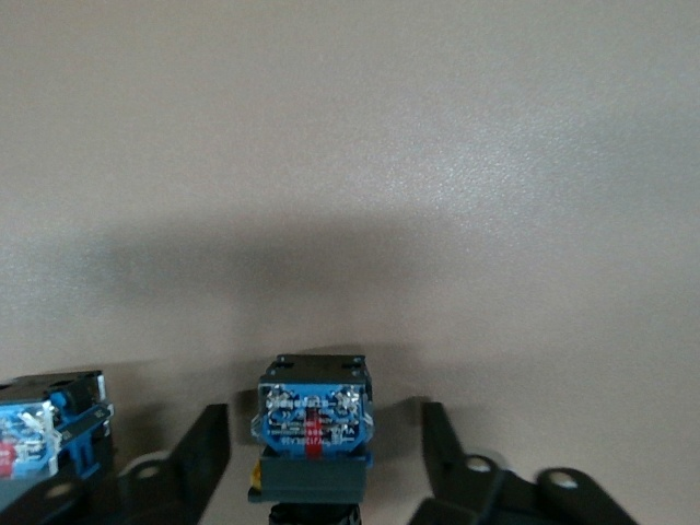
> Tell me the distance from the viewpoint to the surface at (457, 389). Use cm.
15.6 centimetres
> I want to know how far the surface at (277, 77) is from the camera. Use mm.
146 millimetres
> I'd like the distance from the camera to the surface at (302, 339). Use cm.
15.6 centimetres
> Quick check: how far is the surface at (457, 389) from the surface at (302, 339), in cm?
6.0 centimetres
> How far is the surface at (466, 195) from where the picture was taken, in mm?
149 millimetres
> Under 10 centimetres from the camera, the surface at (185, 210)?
nope
